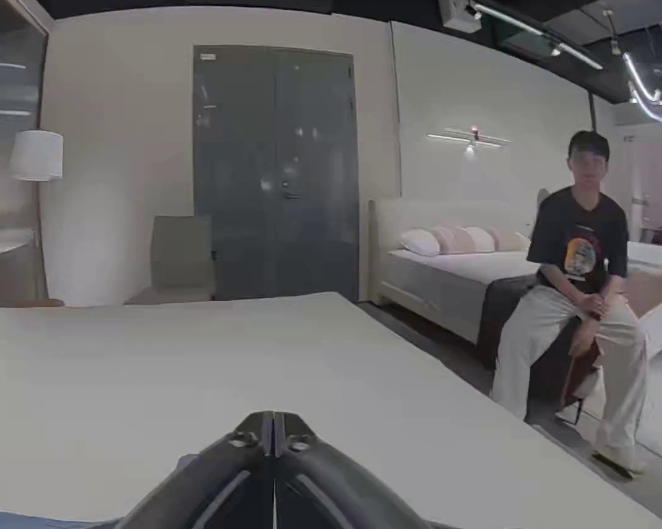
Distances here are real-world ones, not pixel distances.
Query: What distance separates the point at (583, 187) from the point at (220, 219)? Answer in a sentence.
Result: The point at (583, 187) and the point at (220, 219) are 2.52m apart.
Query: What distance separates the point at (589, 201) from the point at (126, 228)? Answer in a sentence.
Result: The point at (589, 201) and the point at (126, 228) are 3.05m apart.
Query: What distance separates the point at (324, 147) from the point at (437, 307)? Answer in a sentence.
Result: The point at (324, 147) and the point at (437, 307) are 1.67m apart.
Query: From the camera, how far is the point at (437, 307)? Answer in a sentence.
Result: From the viewpoint of this photo, the point at (437, 307) is 2.27m away.
